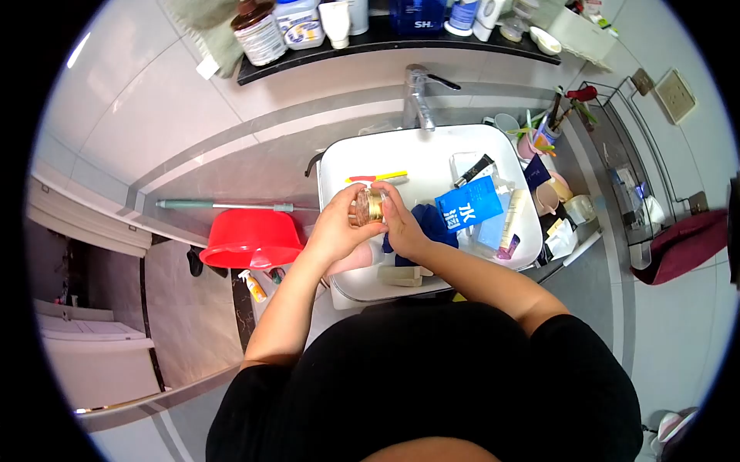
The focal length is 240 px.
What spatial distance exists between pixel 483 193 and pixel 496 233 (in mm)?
98

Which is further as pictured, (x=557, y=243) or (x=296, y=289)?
(x=557, y=243)

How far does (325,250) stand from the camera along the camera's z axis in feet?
1.049

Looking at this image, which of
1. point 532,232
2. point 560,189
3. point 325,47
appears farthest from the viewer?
point 560,189

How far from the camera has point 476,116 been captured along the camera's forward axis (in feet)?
2.118

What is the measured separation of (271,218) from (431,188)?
0.743m

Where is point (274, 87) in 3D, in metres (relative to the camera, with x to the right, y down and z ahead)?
(-0.244, -0.313, 0.406)

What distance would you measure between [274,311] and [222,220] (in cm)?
83.9

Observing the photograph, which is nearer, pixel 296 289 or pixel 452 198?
pixel 296 289

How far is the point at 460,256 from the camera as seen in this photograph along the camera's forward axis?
351 millimetres

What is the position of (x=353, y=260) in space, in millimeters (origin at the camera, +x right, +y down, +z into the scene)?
(-67, 60, 479)

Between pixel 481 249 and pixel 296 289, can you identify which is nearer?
pixel 296 289

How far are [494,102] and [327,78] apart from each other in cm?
48.7

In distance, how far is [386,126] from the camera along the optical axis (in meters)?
0.617

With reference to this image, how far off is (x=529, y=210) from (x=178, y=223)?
1.356 m

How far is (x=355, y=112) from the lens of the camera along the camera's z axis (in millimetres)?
543

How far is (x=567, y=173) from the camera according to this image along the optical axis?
632 mm

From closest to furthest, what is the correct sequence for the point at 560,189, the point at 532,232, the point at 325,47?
the point at 325,47
the point at 532,232
the point at 560,189

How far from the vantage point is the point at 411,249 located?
361 millimetres

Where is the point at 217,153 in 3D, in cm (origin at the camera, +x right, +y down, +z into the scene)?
(-49.0, -22.5, 53.4)

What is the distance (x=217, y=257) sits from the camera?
1.046 metres

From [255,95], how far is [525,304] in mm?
645

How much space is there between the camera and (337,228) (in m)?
0.327
